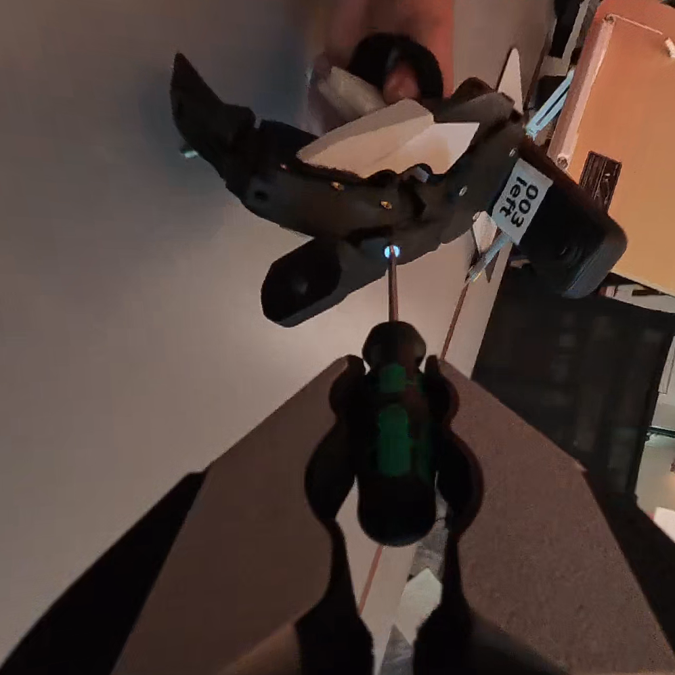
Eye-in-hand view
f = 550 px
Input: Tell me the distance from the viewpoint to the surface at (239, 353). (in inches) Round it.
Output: Roughly 14 inches from the viewpoint.
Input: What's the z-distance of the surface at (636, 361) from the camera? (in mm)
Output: Close to 1118 millimeters.
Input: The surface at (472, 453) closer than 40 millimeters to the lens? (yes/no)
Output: No.
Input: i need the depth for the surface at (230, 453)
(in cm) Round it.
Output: Roughly 10 centimeters from the viewpoint.
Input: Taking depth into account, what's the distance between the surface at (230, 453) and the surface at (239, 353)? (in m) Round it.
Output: Somewhere around 0.26 meters.
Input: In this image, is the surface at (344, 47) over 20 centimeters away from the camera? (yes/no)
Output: Yes.
